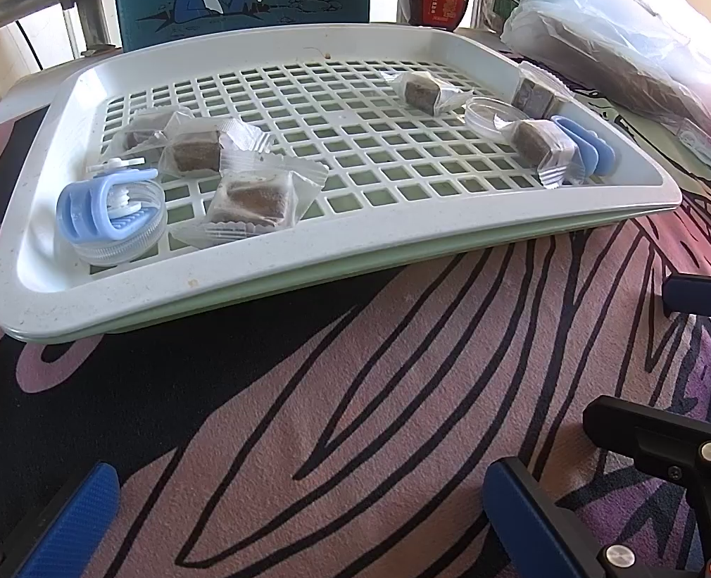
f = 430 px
**depth of the surface at (x=420, y=277)**
16.5 cm.

**For the surface at (x=319, y=436) and the surface at (x=299, y=127), whose distance to the camera is larger?**
The surface at (x=299, y=127).

**I need the actual distance from the surface at (x=299, y=127) to the surface at (x=420, y=277), not the on-screen one.**
About 11.0 cm.

**How far does the surface at (x=526, y=417) lie from the point of view of this shot?**
The depth is 12.8 cm.

